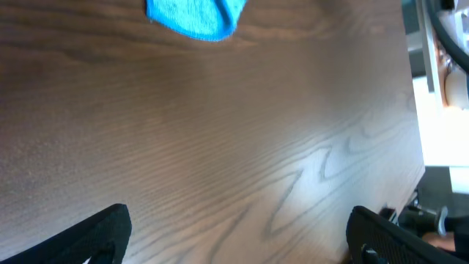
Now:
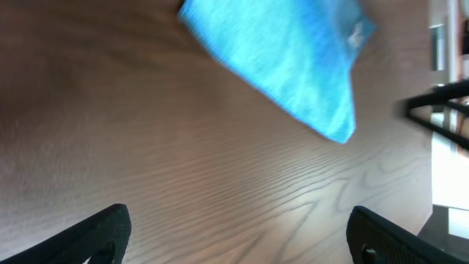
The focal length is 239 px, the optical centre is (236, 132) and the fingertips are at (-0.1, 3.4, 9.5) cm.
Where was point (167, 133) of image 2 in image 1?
[134, 122]
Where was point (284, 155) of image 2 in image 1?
[260, 130]
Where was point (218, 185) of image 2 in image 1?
[195, 165]
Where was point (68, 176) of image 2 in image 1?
[43, 170]
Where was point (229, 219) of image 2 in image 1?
[212, 195]
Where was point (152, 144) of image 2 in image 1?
[121, 134]
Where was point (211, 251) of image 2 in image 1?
[198, 227]
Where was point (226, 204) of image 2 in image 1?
[207, 182]
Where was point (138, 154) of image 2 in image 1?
[109, 144]
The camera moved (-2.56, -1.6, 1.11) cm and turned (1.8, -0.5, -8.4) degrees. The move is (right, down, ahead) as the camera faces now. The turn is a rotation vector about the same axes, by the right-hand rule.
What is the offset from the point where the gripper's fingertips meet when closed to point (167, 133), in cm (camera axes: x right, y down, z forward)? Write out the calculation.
Match in image 1: (134, 122)
Lens distortion: small
With the camera's turn undone = (134, 122) rotated by (-1.8, 0.5, 8.4) degrees = (139, 115)
Parallax in x = 139 - 167 = -28 px
Pixels from centre = 139 - 236 = -97 px
Depth = (focal length * move right - pixels from centre * move ahead) / parallax = (239 * (-2.56) - (-97) * 1.11) / (-28) = (-611.84 - (-107.67)) / (-28) = -504.17 / (-28) = 18.0 cm
Right of the camera = (x - centre x) * depth / focal length = (167 - 236) * 18.0 / 239 = -5.2 cm
Down from the camera = (y - centre y) * depth / focal length = (133 - 132) * 18.0 / 239 = 0.1 cm
Offset = (right, down, depth) - fingertips = (-5.2, 0.1, 18.0) - (-0.1, 3.4, 9.5) = (-5.1, -3.3, 8.5) cm
If I closed now, would that point be between the fingertips? no
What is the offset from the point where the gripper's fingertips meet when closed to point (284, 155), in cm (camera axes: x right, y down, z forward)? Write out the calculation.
Match in image 1: (260, 130)
Lens distortion: small
With the camera's turn undone = (260, 130) rotated by (-1.8, 0.5, 8.4) degrees = (262, 141)
Parallax in x = 262 - 284 = -22 px
Pixels from centre = 262 - 236 = 26 px
Depth = (focal length * move right - pixels from centre * move ahead) / parallax = (239 * (-2.56) - 26 * 1.11) / (-22) = (-611.84 - 28.86) / (-22) = -640.7 / (-22) = 29.1 cm
Right of the camera = (x - centre x) * depth / focal length = (284 - 236) * 29.1 / 239 = 5.8 cm
Down from the camera = (y - centre y) * depth / focal length = (155 - 132) * 29.1 / 239 = 2.8 cm
Offset = (right, down, depth) - fingertips = (5.8, 2.8, 29.1) - (-0.1, 3.4, 9.5) = (5.9, -0.6, 19.6) cm
If I closed now, would that point be between the fingertips? no
